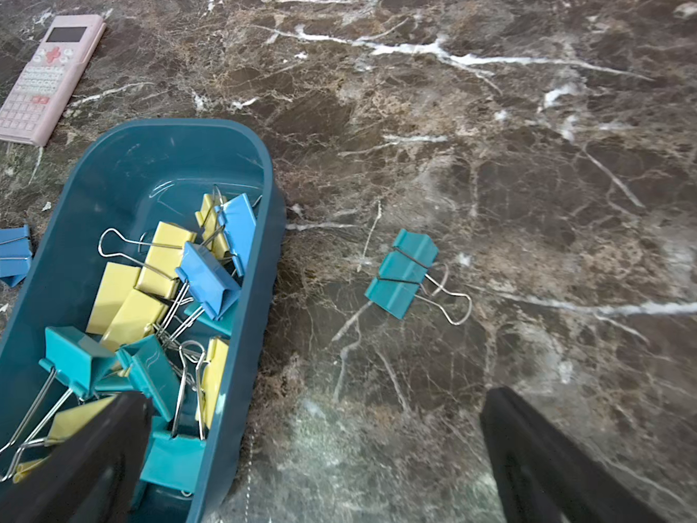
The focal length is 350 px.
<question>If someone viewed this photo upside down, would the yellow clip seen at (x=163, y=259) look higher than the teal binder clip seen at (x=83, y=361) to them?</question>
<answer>no</answer>
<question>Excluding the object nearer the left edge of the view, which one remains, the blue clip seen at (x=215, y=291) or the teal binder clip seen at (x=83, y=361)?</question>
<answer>the blue clip</answer>
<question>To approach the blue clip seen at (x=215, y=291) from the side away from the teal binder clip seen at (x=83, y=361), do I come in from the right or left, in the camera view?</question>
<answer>right</answer>
